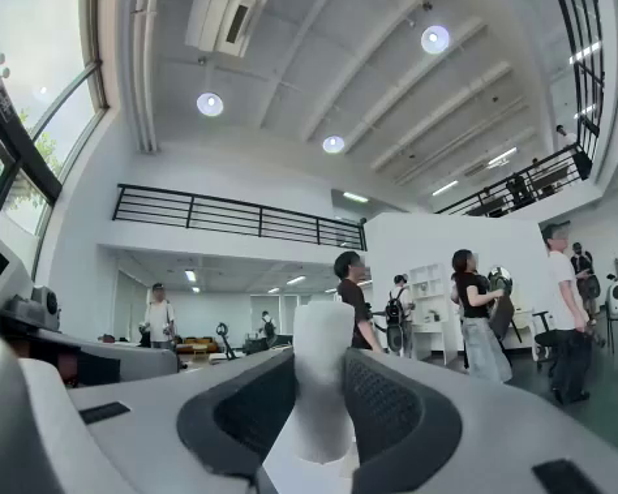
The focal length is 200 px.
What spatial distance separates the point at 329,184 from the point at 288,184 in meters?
1.273

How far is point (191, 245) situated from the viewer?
132.32 inches

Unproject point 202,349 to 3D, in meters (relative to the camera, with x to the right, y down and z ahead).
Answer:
(-3.665, 3.460, 5.819)

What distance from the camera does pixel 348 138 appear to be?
529.8cm

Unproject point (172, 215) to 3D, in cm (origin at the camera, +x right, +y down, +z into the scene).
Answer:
(-268.8, -62.8, 347.8)

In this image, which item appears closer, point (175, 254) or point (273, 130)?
point (175, 254)

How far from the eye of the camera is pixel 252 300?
293.36 inches

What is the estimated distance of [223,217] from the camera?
12.911 feet

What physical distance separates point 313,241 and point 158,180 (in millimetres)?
3789

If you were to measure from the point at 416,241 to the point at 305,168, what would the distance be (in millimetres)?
3489

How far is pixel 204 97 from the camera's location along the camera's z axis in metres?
2.950

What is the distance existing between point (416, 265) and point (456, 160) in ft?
15.435

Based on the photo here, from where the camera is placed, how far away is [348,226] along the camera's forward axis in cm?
553.8

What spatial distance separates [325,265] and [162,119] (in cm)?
548.0

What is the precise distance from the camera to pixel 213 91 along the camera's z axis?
11.893 feet

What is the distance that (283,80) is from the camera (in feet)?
11.992

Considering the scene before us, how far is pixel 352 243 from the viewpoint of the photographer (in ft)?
17.812

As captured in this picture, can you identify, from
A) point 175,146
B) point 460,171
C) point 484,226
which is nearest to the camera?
point 484,226

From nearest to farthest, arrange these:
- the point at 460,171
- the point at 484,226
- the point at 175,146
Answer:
the point at 484,226 → the point at 175,146 → the point at 460,171

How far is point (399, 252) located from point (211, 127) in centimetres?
551.5

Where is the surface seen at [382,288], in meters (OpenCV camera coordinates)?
(1.746, 0.992, 4.400)

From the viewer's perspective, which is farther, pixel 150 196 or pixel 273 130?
pixel 273 130

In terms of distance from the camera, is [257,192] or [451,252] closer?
[451,252]
